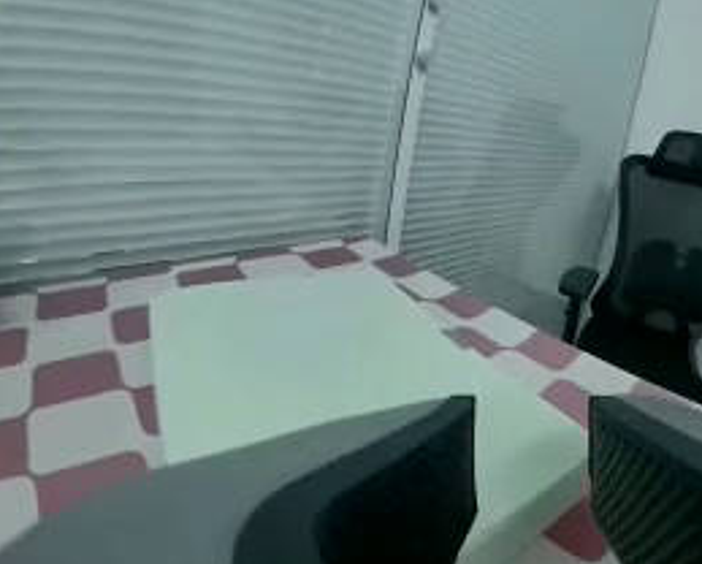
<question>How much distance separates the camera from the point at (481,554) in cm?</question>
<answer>20.7 cm</answer>
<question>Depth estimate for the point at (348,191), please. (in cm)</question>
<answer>75.4 cm</answer>
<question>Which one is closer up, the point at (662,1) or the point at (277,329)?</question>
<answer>The point at (277,329)</answer>
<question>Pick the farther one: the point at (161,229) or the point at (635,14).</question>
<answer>The point at (635,14)</answer>
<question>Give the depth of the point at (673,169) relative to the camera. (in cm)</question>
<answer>99.9 cm</answer>
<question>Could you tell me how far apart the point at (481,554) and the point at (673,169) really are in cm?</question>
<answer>134.0 cm</answer>
